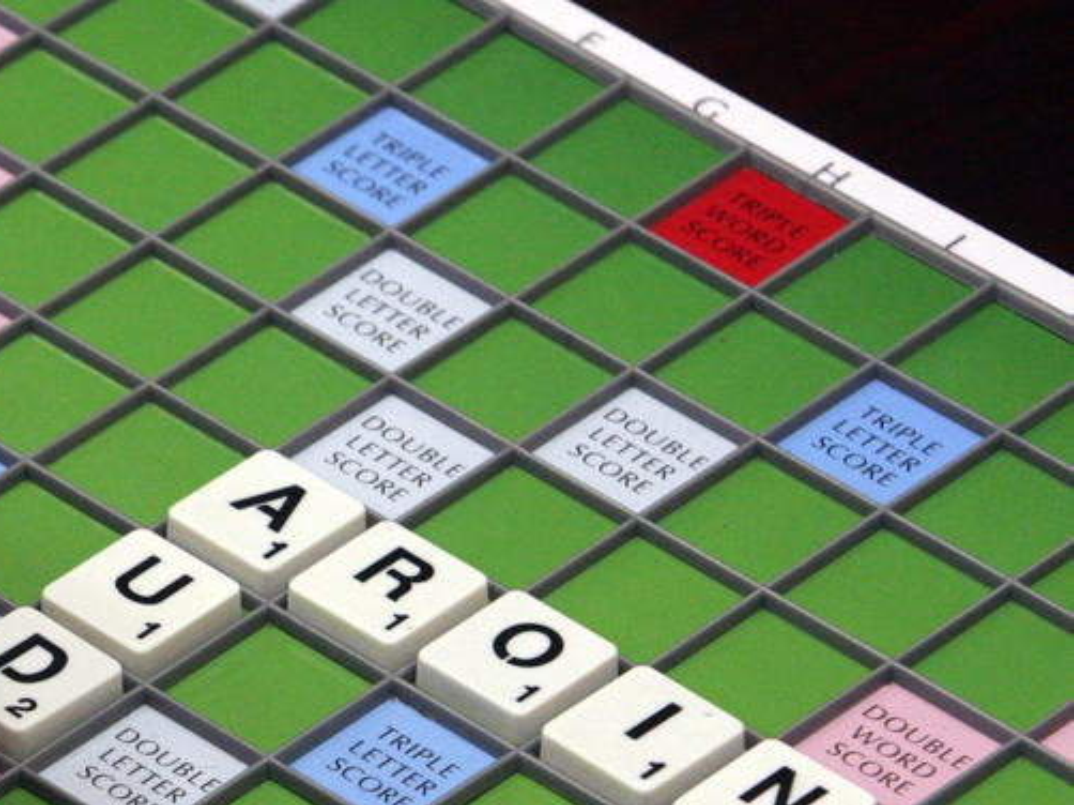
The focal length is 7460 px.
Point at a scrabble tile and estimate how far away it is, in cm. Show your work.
Pixel: (640, 739)
Opposite edges: (540, 746), (743, 737)
Size in the image = √((743 − 540)² + (746 − 737)²) = 203 px
Real size ≈ 2.6 cm
Depth = focal length × real size ÷ size in the image = 7460 × 2.6 ÷ 203 = 95.5 cm
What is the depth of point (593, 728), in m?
0.960
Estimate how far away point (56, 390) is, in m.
1.014
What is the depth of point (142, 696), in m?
0.971
